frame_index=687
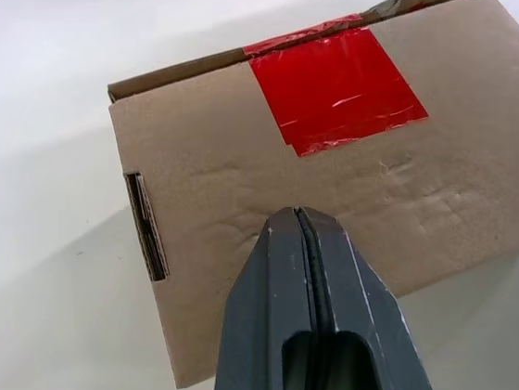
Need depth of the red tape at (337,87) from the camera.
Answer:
~119 mm
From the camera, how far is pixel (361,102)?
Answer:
~116 mm
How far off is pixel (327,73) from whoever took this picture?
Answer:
~122 mm
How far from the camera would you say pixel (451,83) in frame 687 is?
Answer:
~117 mm
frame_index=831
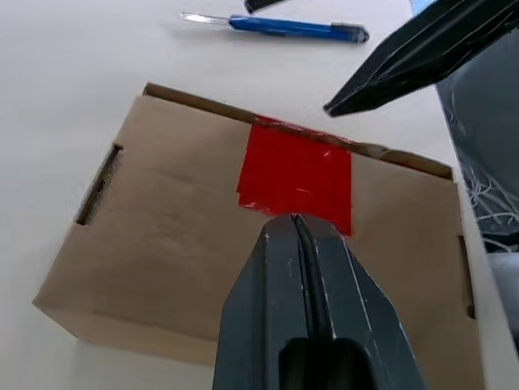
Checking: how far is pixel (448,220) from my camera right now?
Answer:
~137 mm
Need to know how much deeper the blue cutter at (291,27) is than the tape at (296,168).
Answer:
~124 mm
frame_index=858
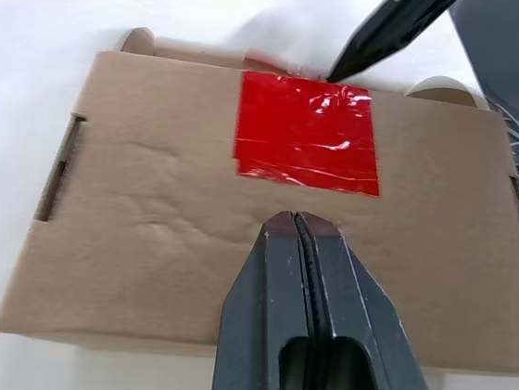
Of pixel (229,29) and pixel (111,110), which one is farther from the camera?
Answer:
pixel (229,29)
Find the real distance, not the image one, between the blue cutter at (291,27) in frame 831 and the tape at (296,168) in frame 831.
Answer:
~166 mm
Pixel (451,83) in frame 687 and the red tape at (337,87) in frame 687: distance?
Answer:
~38 mm
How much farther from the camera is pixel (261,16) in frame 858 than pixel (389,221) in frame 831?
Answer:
82 mm
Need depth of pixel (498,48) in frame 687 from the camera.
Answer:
~121 mm
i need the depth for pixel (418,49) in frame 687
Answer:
~123 mm
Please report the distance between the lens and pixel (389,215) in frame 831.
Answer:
~134 mm
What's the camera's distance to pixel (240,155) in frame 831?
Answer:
~136 mm
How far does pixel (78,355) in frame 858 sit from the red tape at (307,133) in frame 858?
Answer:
~114 mm
